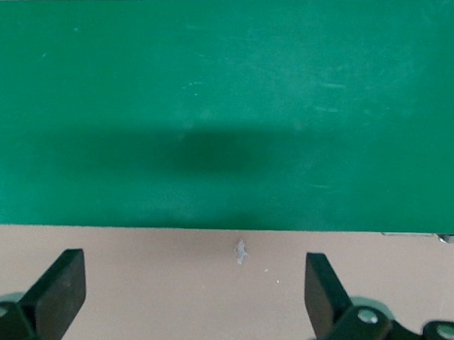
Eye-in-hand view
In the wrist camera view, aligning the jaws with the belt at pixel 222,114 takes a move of 0.011 m right and 0.058 m up.
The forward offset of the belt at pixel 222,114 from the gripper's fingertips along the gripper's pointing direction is 0.082 m.
